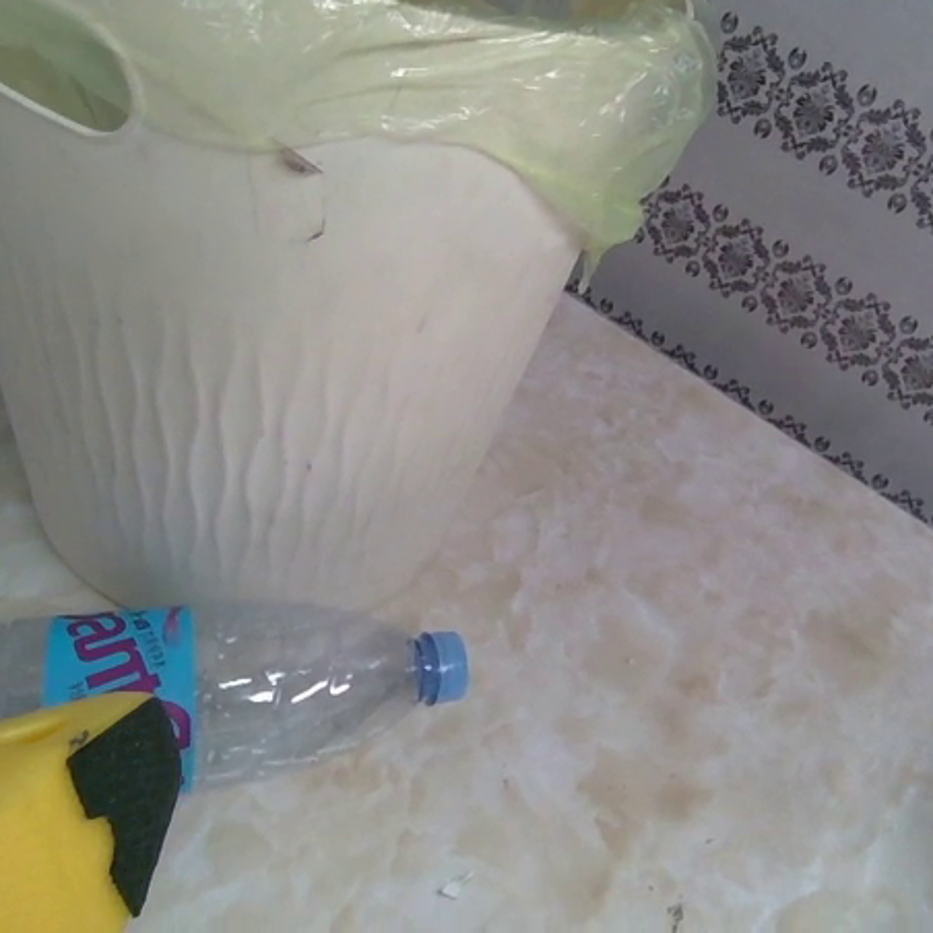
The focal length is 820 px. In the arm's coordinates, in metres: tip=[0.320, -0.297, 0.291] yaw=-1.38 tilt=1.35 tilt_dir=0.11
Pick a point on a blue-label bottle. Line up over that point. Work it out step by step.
Blue-label bottle: pixel (232, 690)
Spot straight below the gripper: below the picture
Error right in the picture ~ -0.065 m
Error up in the picture ~ 0.128 m
Picture right, in the arm's axes = (cos(yaw), sin(yaw)) = (cos(-1.38), sin(-1.38)) = (0.190, -0.982)
Picture up, in the arm's axes = (-sin(yaw), cos(yaw)) = (0.982, 0.190)
Move = error right * picture right + error up * picture up = -0.065 * (0.190, -0.982) + 0.128 * (0.982, 0.190) = (0.113, 0.088) m
New position = tip + move = (0.320, -0.297) + (0.113, 0.088) = (0.433, -0.209) m
Distance to move = sqrt(0.113**2 + 0.088**2) = 0.143 m
Already lined up (within 0.02 m)? 0.143 >= 0.02, so no
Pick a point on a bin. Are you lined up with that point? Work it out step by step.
Bin: pixel (275, 417)
Spot straight below the gripper: below the picture
Error right in the picture ~ -0.070 m
Error up in the picture ~ 0.170 m
Picture right, in the arm's axes = (cos(yaw), sin(yaw)) = (cos(-1.38), sin(-1.38)) = (0.190, -0.982)
Picture up, in the arm's axes = (-sin(yaw), cos(yaw)) = (0.982, 0.190)
Move = error right * picture right + error up * picture up = -0.070 * (0.190, -0.982) + 0.170 * (0.982, 0.190) = (0.154, 0.101) m
New position = tip + move = (0.320, -0.297) + (0.154, 0.101) = (0.474, -0.196) m
Distance to move = sqrt(0.154**2 + 0.101**2) = 0.184 m
Lined up (within 0.02 m)? 0.184 >= 0.02, so no
